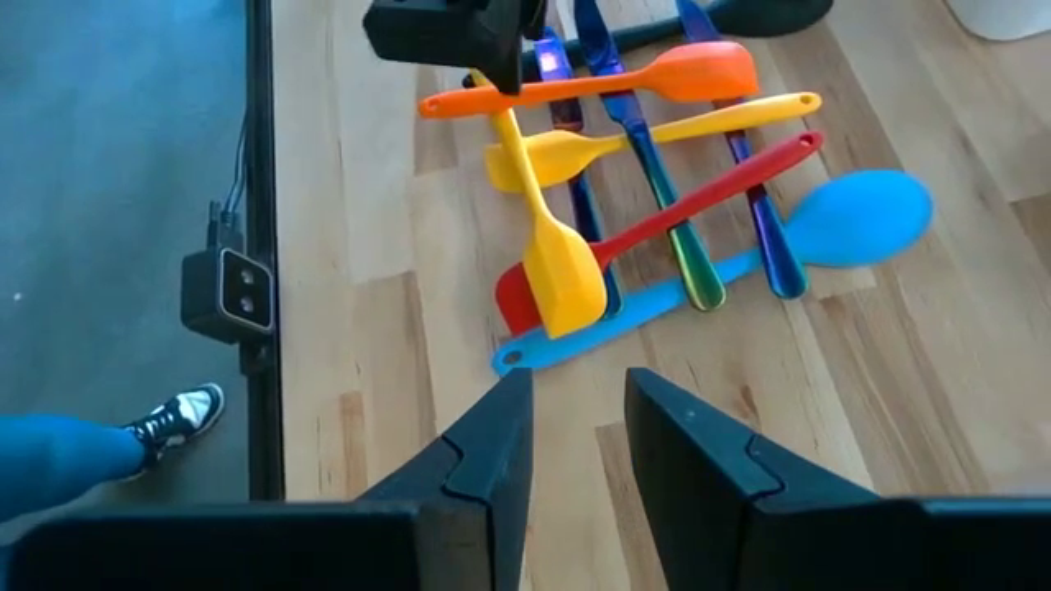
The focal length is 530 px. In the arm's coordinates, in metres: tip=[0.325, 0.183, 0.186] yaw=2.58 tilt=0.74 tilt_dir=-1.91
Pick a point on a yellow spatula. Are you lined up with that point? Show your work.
Yellow spatula: pixel (564, 271)
Where the gripper would land if it went straight down: (623, 452)
Gap right in the image ≈ -0.025 m
Gap up in the image ≈ 0.093 m
Image right, in the arm's axes = (cos(yaw), sin(yaw)) = (cos(2.58), sin(2.58)) = (-0.846, 0.533)
Image up, in the arm's axes = (-sin(yaw), cos(yaw)) = (-0.533, -0.846)
Move = gap right × image right + gap up × image up = -0.025 × (-0.846, 0.533) + 0.093 × (-0.533, -0.846) = (-0.028, -0.092) m
Target = tip + move = (0.325, 0.183) + (-0.028, -0.092) = (0.297, 0.091) m
Length of the move = √((-0.028)² + (-0.092)²) = 0.096 m
Lined up (within 0.02 m)? 0.096 ≥ 0.02, so no
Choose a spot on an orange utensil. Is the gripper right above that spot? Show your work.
Orange utensil: pixel (702, 71)
Where the gripper would land if it went straight down: (623, 452)
Gap right in the image ≈ 0.061 m
Gap up in the image ≈ 0.219 m
Image right, in the arm's axes = (cos(yaw), sin(yaw)) = (cos(2.58), sin(2.58)) = (-0.846, 0.533)
Image up, in the arm's axes = (-sin(yaw), cos(yaw)) = (-0.533, -0.846)
Move = gap right × image right + gap up × image up = 0.061 × (-0.846, 0.533) + 0.219 × (-0.533, -0.846) = (-0.168, -0.153) m
Target = tip + move = (0.325, 0.183) + (-0.168, -0.153) = (0.157, 0.030) m
Length of the move = √((-0.168)² + (-0.153)²) = 0.227 m
Lined up (within 0.02 m)? 0.227 ≥ 0.02, so no
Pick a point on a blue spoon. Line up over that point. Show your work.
Blue spoon: pixel (859, 220)
Where the gripper would land if it went straight down: (623, 452)
Gap right in the image ≈ 0.144 m
Gap up in the image ≈ 0.128 m
Image right, in the arm's axes = (cos(yaw), sin(yaw)) = (cos(2.58), sin(2.58)) = (-0.846, 0.533)
Image up, in the arm's axes = (-sin(yaw), cos(yaw)) = (-0.533, -0.846)
Move = gap right × image right + gap up × image up = 0.144 × (-0.846, 0.533) + 0.128 × (-0.533, -0.846) = (-0.190, -0.032) m
Target = tip + move = (0.325, 0.183) + (-0.190, -0.032) = (0.135, 0.151) m
Length of the move = √((-0.190)² + (-0.032)²) = 0.193 m
Lined up before moving (within 0.02 m)? 0.193 ≥ 0.02, so no
